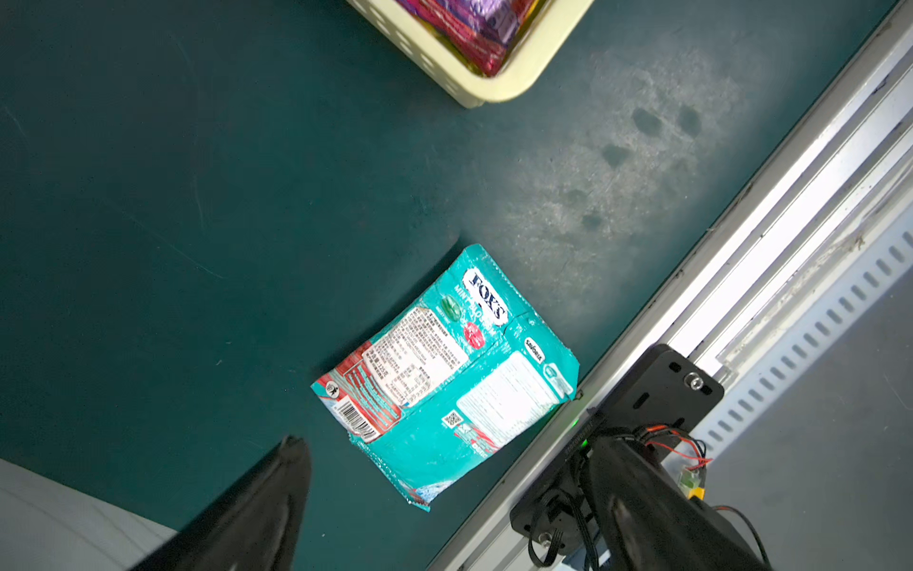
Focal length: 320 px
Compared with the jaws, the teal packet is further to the right in the image.
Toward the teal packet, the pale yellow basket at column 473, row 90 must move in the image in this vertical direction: down.
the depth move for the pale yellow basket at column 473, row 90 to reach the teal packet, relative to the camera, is farther
